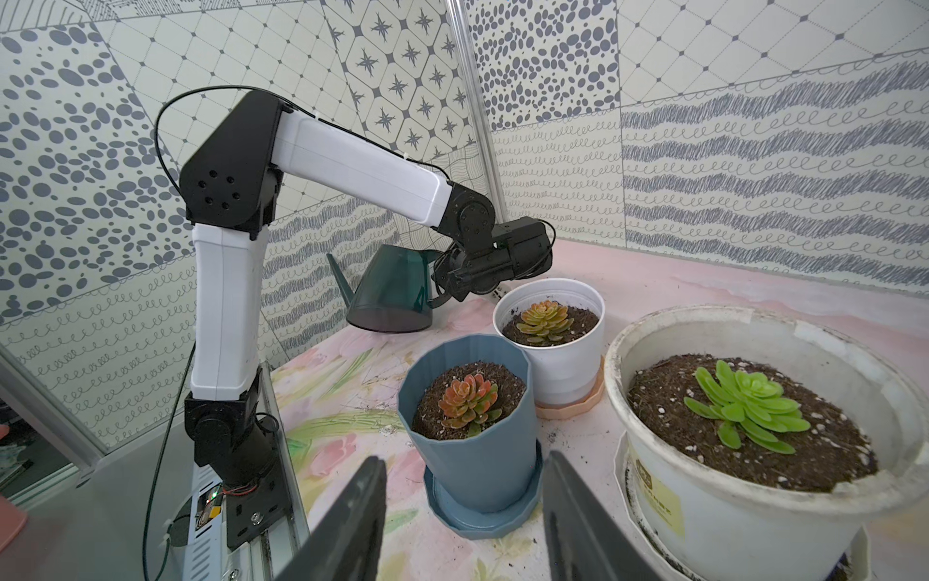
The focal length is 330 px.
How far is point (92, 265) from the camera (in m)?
0.542
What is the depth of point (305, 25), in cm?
63.9
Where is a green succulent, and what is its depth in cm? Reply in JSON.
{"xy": [750, 404], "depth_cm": 22.0}
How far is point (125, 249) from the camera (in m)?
0.560
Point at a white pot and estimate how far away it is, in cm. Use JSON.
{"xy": [730, 525], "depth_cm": 20.0}
